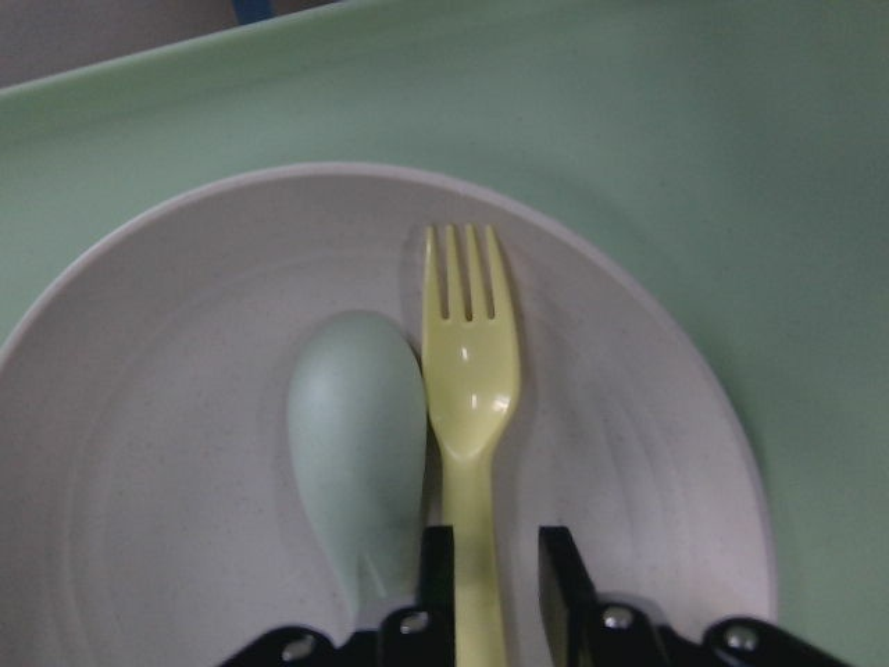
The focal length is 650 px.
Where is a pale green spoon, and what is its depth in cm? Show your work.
Position in the image: (354, 445)
Edge pixels: (292, 470), (424, 470)
Span in pixels = 424 - 292 = 132 px
Real span ≈ 3.4 cm
Depth = focal length × real span / span in pixels = 650 × 3.4 / 132 = 16.7 cm
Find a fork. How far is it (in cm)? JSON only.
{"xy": [472, 417], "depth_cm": 16.3}
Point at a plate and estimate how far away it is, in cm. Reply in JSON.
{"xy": [182, 555], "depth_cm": 18.0}
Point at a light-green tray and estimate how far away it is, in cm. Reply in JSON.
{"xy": [693, 168], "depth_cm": 17.0}
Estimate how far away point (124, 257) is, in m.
0.152
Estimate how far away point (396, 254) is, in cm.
16.5
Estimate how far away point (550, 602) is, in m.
0.134
